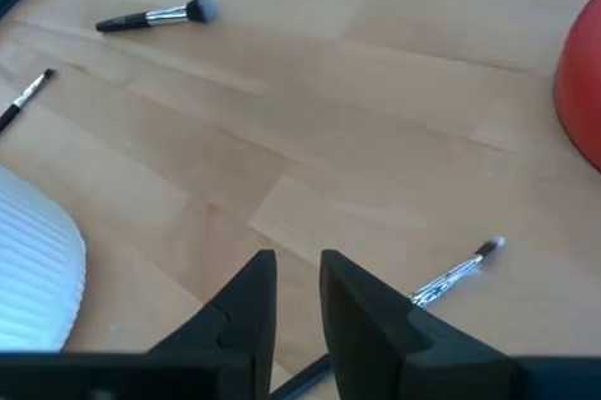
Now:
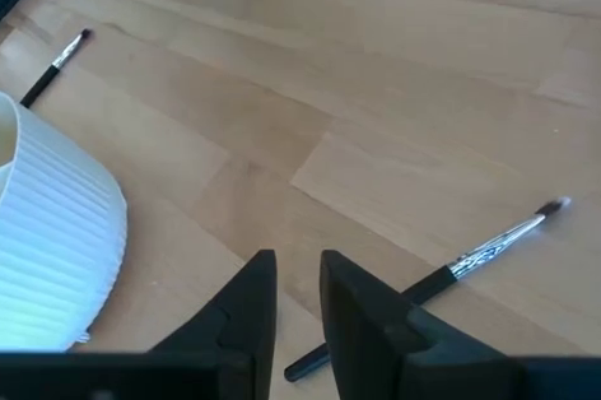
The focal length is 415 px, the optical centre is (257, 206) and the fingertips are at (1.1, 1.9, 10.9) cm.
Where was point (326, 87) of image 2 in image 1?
[282, 131]
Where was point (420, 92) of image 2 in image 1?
[368, 137]
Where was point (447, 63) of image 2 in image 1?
[391, 110]
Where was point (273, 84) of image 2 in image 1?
[232, 127]
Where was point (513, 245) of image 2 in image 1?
[455, 284]
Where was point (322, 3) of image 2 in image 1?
[278, 51]
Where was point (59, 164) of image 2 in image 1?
[13, 208]
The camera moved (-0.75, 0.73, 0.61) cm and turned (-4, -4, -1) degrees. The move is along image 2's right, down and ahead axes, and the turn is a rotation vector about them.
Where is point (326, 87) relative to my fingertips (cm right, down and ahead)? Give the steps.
Same point in image 1: (282, 131)
Lens distortion: small
With the camera's turn undone = (282, 131) rotated by (4, 4, 1) degrees = (313, 101)
Disparity in y = 101 - 87 = 14 px
Pixels from centre = 101 - 206 = -105 px
Depth = (focal length * move down - pixels from centre * move ahead) / disparity = (415 * 0.73 - (-105) * 0.61) / 14 = (302.95 - (-64.05)) / 14 = 367 / 14 = 26.2 cm
Right of the camera = (x - centre x) * depth / focal length = (326 - 257) * 26.2 / 415 = 4.4 cm
Down from the camera = (y - centre y) * depth / focal length = (87 - 206) * 26.2 / 415 = -7.5 cm
Offset = (right, down, depth) - fingertips = (4.4, -7.5, 26.2) - (1.1, 1.9, 10.9) = (3.3, -9.4, 15.3) cm
Between the fingers? no
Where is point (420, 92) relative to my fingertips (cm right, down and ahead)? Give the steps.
Same point in image 1: (368, 137)
Lens distortion: small, but the parallax is too slight for a reliable depth
Depth ~ 22.6 cm
Right of the camera = (x - centre x) * depth / focal length = (420 - 257) * 22.6 / 415 = 8.9 cm
Down from the camera = (y - centre y) * depth / focal length = (92 - 206) * 22.6 / 415 = -6.2 cm
Offset = (right, down, depth) - fingertips = (8.9, -6.2, 22.6) - (1.1, 1.9, 10.9) = (7.8, -8.1, 11.7) cm
Between the fingers? no
